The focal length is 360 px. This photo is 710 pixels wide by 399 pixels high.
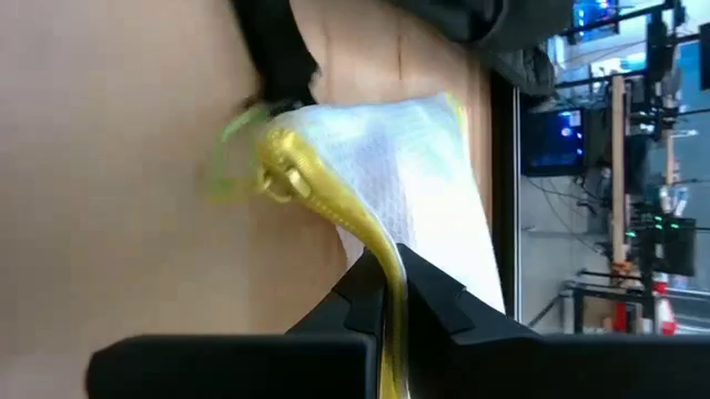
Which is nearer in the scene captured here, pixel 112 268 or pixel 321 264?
pixel 112 268

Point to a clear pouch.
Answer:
[422, 177]

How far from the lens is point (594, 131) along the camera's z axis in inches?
107.00

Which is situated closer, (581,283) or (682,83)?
(682,83)

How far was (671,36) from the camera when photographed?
8.864 ft

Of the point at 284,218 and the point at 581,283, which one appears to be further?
the point at 581,283

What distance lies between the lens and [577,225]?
306.2 centimetres

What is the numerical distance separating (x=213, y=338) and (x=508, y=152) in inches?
14.20

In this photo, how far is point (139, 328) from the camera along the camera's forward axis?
11.6 cm

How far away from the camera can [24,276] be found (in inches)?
3.76

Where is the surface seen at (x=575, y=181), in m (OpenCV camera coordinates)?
(1.813, -0.159, 2.936)

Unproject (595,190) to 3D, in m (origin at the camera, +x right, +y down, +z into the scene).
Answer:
(1.870, -0.081, 2.773)

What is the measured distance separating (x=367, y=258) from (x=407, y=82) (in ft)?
0.574

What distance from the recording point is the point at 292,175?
9.6 centimetres

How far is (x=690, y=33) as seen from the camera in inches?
104.96

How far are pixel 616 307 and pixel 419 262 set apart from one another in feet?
14.245

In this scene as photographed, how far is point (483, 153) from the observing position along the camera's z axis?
0.337m

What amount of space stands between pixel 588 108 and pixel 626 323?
85.34 inches
